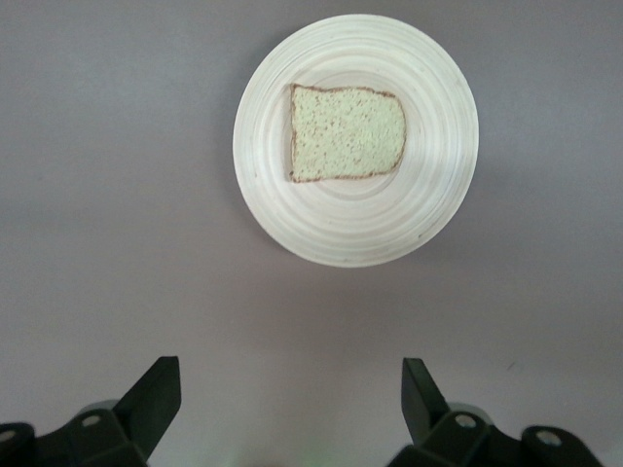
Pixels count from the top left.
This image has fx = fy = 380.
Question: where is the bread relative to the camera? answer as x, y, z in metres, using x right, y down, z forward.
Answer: (0.042, -0.131, 0.464)

